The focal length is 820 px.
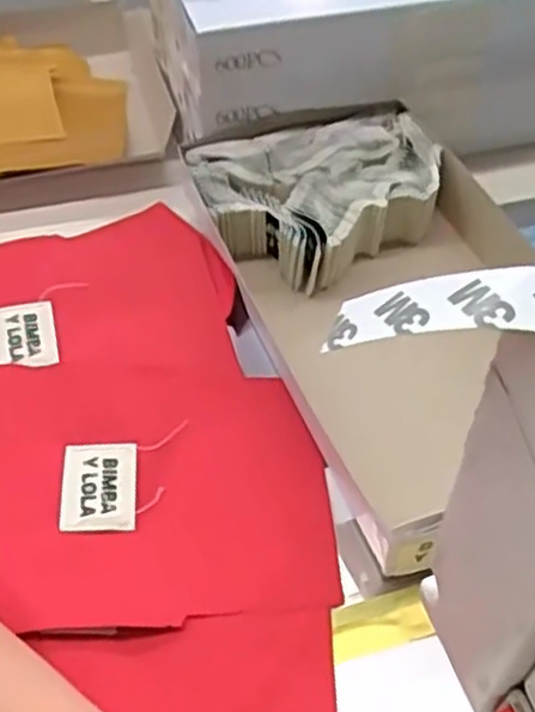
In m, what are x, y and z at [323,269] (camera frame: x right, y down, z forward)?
(0.034, -0.051, 0.504)

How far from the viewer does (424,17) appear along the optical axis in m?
0.535

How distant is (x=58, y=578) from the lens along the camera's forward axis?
367 millimetres

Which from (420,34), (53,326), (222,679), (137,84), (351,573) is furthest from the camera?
(137,84)

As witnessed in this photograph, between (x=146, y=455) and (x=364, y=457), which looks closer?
(x=146, y=455)

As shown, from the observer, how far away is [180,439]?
0.430 m

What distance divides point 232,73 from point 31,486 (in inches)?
11.74

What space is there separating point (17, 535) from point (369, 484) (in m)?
0.205

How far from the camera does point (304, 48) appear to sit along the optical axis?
54.7 centimetres

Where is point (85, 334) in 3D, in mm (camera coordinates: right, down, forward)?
(-102, -11, 471)

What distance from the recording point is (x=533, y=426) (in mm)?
158

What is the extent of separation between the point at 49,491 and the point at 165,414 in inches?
2.89

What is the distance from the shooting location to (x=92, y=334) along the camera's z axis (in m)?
0.470

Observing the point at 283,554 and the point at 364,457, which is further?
the point at 364,457

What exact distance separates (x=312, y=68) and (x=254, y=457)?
0.275 m

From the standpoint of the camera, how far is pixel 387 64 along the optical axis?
555mm

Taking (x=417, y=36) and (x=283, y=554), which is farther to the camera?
(x=417, y=36)

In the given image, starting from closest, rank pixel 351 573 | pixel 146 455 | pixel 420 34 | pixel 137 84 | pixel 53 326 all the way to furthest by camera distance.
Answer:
1. pixel 351 573
2. pixel 146 455
3. pixel 53 326
4. pixel 420 34
5. pixel 137 84

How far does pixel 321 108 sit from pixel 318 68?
0.028m

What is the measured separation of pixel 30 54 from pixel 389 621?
0.555 metres

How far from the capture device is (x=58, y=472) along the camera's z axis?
40.4cm

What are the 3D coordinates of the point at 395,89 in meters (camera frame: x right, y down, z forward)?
(0.087, -0.178, 0.579)

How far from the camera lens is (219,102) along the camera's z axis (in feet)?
1.834
